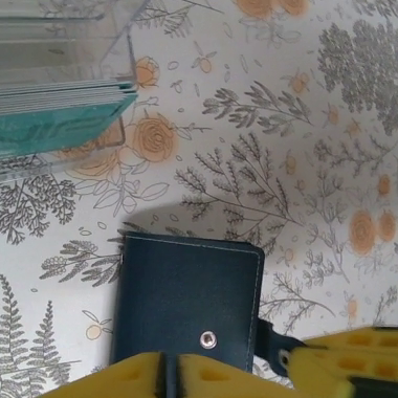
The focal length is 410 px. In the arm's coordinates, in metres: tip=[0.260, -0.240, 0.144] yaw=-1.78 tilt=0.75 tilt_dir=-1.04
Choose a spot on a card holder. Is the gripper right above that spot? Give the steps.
Card holder: at (189, 295)
Spot straight below the gripper: (21, 300)
Error right in the picture ~ 0.076 m
Error up in the picture ~ 0.001 m
Picture right, in the arm's axes = (cos(yaw), sin(yaw)) = (cos(-1.78), sin(-1.78)) = (-0.208, -0.978)
Picture up, in the arm's axes = (-sin(yaw), cos(yaw)) = (0.978, -0.208)
Move = error right * picture right + error up * picture up = 0.076 * (-0.208, -0.978) + 0.001 * (0.978, -0.208) = (-0.015, -0.075) m
New position = tip + move = (0.260, -0.240) + (-0.015, -0.075) = (0.245, -0.315) m
Distance to move = sqrt((-0.015)**2 + (-0.075)**2) = 0.076 m
Lined up (within 0.02 m)? 0.076 >= 0.02, so no
